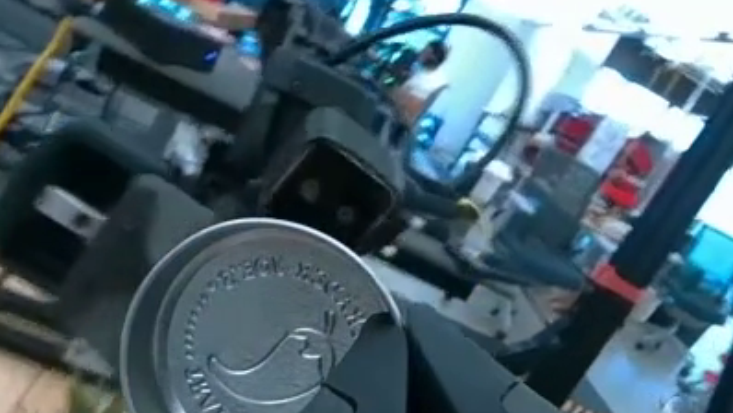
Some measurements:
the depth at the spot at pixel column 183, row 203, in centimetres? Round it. 19
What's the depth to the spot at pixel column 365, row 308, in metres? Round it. 0.10
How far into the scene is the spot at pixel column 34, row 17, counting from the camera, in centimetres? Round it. 209
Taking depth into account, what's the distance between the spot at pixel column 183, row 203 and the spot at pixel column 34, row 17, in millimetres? 2299
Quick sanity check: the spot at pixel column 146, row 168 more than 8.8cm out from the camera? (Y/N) Y
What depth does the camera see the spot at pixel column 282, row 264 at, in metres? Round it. 0.11
